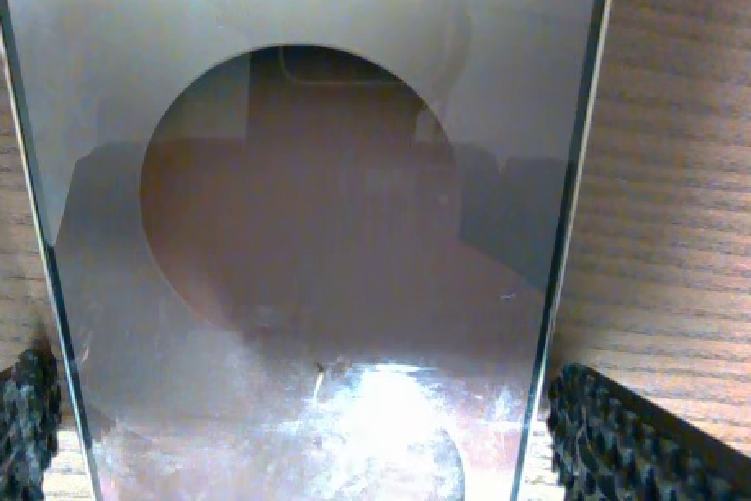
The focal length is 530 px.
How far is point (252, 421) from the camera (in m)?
0.097
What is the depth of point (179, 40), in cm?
7.5
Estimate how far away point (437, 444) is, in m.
0.099
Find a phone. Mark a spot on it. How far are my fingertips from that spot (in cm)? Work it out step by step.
Where the fingertips would meet: pixel (311, 395), depth ≈ 9.5 cm
Phone: pixel (303, 77), depth ≈ 7.7 cm
Forward = object depth − fingertip depth = 7.7 − 9.5 = -1.8 cm
Right of the fingertips ≈ -0.1 cm
Down from the fingertips ≈ -5.2 cm
Total distance = √(forward² + right² + down²) = √((-1.8)² + (-0.1)² + (-5.2)²) = 5.5 cm
